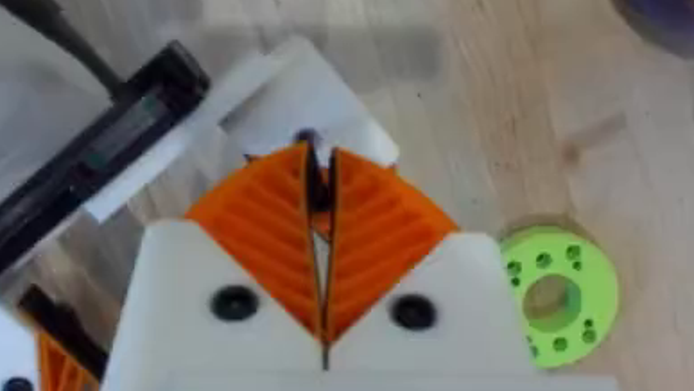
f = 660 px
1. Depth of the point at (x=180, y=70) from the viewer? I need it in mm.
197 mm
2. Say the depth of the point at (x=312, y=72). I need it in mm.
209 mm
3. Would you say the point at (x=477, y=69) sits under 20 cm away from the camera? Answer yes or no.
no
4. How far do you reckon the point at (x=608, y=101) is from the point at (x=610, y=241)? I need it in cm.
9.1 cm
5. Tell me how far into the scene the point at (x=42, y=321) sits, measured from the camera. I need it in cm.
23.3 cm
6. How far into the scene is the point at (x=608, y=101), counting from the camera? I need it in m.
0.417 m
